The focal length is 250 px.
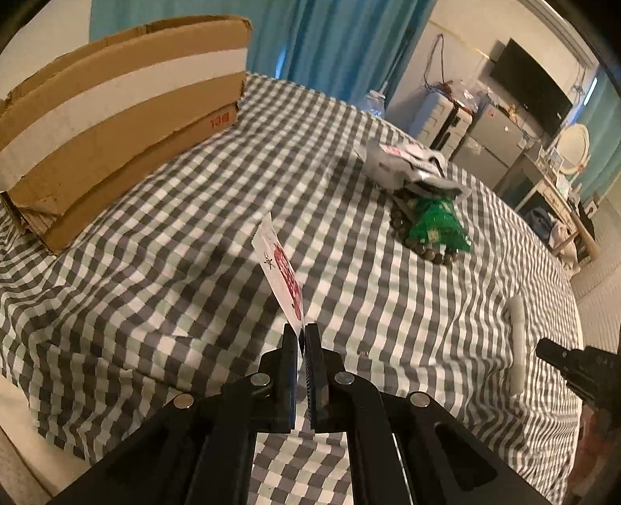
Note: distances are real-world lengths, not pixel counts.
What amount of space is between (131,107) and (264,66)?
1824 millimetres

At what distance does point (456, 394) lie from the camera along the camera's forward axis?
0.494ft

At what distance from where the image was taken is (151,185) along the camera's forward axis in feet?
0.645

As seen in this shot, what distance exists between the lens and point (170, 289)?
0.156 m

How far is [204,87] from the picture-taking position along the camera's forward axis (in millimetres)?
188

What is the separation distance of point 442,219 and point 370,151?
4.08 inches

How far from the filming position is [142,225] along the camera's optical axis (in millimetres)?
173

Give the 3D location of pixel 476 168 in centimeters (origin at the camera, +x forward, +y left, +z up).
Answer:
(132.0, -113.0, 58.6)

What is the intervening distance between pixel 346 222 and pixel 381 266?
5.3 cm

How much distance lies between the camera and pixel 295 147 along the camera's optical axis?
277 millimetres

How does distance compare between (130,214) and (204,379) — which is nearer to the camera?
(204,379)

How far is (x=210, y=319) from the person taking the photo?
15.3 centimetres

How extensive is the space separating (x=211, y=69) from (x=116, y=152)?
0.120 meters

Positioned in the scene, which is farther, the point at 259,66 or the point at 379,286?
the point at 259,66

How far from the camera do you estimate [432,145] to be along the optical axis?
1348 mm

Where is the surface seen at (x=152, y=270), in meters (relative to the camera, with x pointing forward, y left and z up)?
(0.160, 0.121, -0.012)

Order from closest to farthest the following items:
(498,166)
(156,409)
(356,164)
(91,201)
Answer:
(156,409) → (91,201) → (356,164) → (498,166)

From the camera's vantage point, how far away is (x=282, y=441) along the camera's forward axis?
116 millimetres

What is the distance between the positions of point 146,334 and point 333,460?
14.6cm

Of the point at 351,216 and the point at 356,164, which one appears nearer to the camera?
the point at 351,216

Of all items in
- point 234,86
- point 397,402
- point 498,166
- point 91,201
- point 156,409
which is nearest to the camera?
point 397,402

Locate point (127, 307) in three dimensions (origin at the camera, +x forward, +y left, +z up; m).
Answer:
(0.131, 0.125, -0.036)

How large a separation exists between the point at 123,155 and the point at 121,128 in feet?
0.087
